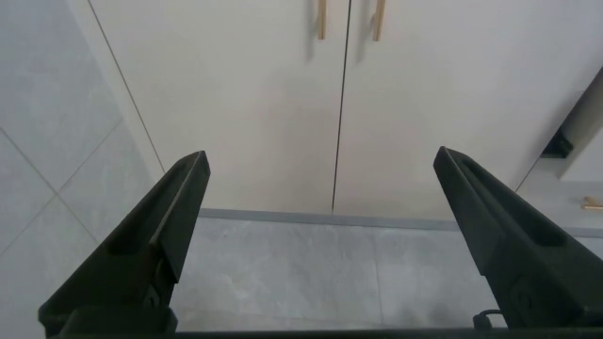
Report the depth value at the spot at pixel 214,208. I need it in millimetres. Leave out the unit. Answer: 767
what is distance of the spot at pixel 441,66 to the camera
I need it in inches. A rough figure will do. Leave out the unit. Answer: 19
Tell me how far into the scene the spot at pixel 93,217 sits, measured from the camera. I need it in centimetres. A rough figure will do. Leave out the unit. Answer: 54
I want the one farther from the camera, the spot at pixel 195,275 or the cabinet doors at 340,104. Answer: spot at pixel 195,275
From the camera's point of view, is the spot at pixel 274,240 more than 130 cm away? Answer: Nope.
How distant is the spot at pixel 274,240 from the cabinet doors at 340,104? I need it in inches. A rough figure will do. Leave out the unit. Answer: 17
